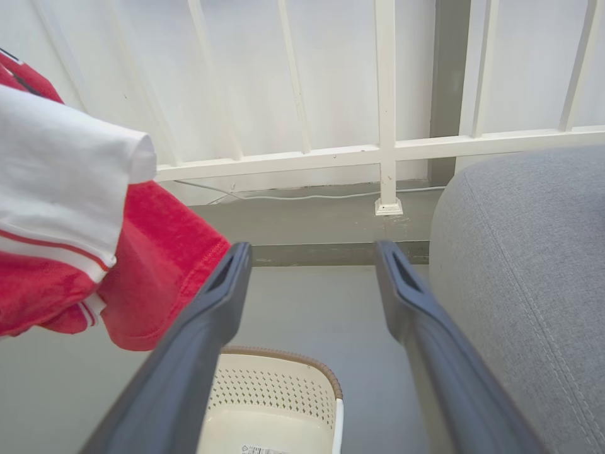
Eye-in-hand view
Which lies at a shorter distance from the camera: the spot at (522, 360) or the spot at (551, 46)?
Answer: the spot at (522, 360)
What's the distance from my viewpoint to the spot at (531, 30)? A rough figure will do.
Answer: about 73 cm
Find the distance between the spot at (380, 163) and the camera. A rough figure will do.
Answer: about 77 cm
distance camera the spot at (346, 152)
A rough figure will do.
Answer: about 77 cm
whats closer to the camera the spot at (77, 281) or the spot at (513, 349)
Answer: the spot at (77, 281)
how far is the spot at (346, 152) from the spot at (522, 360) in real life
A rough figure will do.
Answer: about 61 cm
